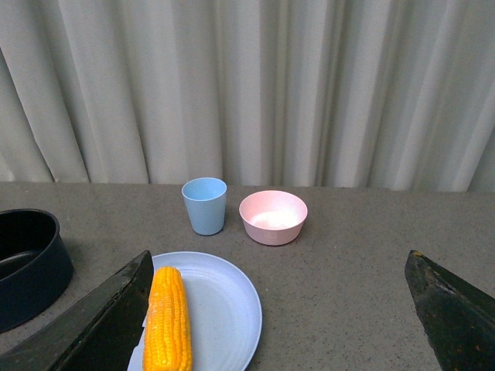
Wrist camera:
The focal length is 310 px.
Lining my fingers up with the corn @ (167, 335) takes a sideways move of 3.7 inches to the left.
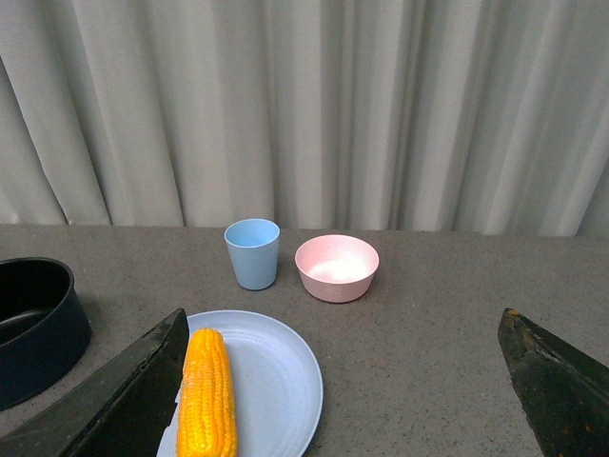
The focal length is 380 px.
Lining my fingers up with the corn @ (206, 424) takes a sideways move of 3.6 inches to the left.
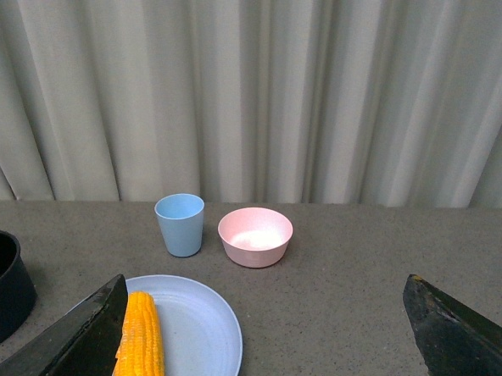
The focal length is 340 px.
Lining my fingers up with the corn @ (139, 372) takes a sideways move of 3.8 inches to the left.
